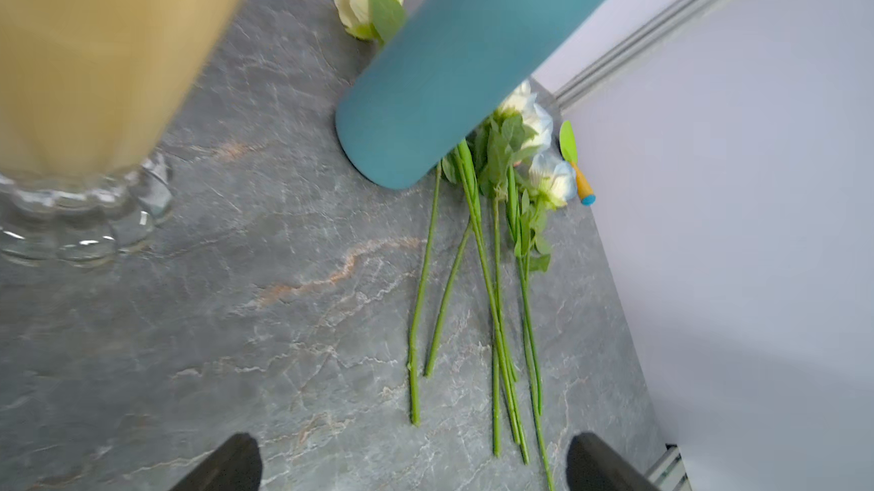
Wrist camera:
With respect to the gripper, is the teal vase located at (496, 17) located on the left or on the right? right
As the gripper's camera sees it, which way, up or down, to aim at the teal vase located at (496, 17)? up
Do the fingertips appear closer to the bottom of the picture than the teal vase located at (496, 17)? yes
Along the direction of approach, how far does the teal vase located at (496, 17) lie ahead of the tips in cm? 17.9 cm
